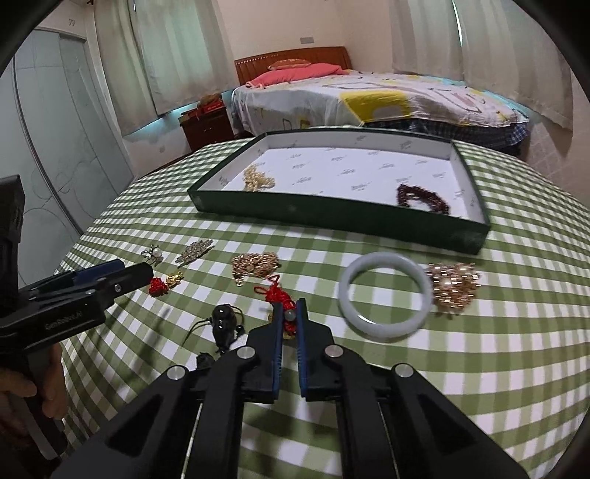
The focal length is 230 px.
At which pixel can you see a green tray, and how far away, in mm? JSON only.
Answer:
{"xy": [331, 217], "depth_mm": 195}

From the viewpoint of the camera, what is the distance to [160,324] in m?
0.167

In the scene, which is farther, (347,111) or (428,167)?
(347,111)

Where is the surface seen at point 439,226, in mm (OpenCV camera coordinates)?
(119, -21, 149)

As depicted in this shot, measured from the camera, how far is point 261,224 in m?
0.233

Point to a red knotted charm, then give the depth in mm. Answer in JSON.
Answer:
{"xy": [278, 294], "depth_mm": 142}

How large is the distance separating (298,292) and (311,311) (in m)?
0.019

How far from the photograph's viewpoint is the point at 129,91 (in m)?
1.394

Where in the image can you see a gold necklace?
[258, 178]

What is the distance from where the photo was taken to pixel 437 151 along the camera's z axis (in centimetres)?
26.2

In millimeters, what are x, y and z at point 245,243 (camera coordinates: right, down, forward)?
(-42, -9, 217)

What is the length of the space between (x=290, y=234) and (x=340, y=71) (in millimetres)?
2287

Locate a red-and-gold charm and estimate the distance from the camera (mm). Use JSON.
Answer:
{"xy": [166, 282], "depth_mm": 198}

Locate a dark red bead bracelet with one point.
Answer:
(422, 198)

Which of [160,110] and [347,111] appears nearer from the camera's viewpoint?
[347,111]

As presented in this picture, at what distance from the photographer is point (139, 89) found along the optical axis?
1.424m

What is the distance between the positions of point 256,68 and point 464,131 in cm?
217.7

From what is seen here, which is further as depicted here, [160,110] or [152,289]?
[160,110]

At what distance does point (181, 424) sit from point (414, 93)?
2.543 ft

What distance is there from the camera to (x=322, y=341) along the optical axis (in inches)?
3.26

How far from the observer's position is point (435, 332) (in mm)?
118

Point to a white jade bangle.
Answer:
[385,294]

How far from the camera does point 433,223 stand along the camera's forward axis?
149 mm
